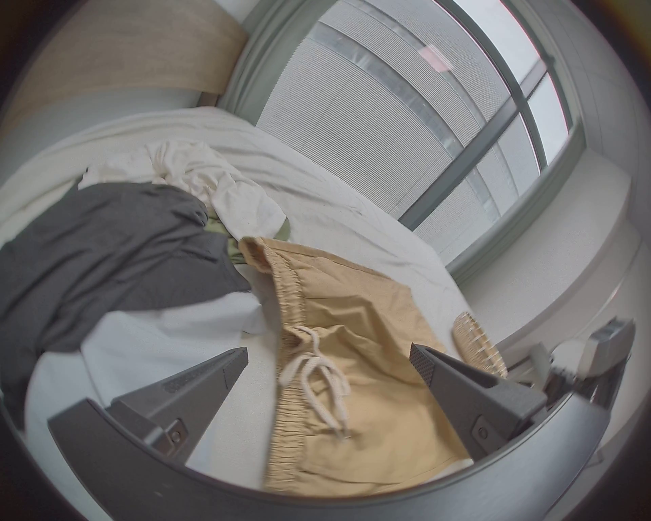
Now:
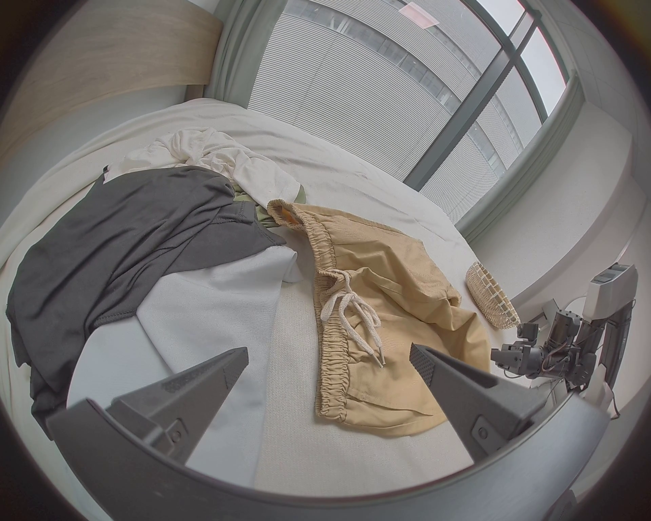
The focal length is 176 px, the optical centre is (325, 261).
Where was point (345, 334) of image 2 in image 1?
[306, 402]
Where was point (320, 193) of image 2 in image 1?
[307, 228]
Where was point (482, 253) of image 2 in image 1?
[471, 296]
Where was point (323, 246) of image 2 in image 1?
[293, 299]
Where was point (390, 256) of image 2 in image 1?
[370, 312]
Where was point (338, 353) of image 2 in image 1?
[295, 424]
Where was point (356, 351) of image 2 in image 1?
[316, 422]
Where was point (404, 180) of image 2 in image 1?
[399, 219]
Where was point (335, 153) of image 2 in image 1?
[333, 185]
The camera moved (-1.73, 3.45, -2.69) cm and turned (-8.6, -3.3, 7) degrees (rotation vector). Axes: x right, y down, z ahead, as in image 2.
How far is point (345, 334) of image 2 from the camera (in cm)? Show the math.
Match in image 1: (306, 402)
Lens distortion: too large to triangulate
Depth by eye ≈ 19.4 cm
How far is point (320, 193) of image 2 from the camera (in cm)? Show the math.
Match in image 1: (307, 228)
Lens distortion: small
Without the rotation = (307, 228) rotated by (8.6, 3.3, -7) degrees = (311, 202)
Disparity in x = 311 − 320 = -9 px, too small to triangulate
Depth by eye ≈ 40.4 cm
